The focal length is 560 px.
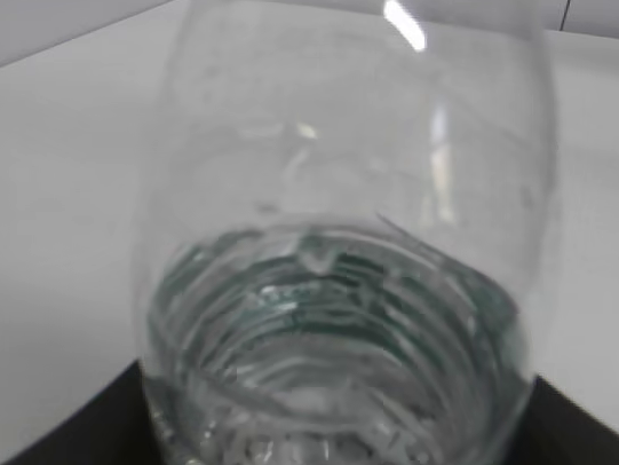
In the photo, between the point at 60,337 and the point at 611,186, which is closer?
the point at 60,337

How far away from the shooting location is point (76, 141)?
1.089 ft

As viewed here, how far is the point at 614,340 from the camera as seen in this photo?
0.223 metres

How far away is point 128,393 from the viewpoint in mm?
92

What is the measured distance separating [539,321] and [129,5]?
0.478 meters

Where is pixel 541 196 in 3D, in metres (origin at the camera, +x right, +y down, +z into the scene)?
(0.126, -0.020, 0.306)

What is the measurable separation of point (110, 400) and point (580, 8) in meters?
0.608

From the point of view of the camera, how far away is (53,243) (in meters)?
0.255

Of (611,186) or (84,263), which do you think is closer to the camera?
(84,263)

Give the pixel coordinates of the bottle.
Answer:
(344,233)

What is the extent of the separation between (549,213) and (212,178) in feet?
0.584

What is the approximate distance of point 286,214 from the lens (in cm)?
27.9

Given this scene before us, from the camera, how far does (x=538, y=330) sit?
0.226 m

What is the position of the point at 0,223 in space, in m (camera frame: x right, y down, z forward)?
(-0.144, -0.004, 0.265)

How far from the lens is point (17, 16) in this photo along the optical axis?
42.5 centimetres

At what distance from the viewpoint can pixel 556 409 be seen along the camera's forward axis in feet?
0.284

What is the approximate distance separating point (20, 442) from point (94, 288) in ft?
0.230
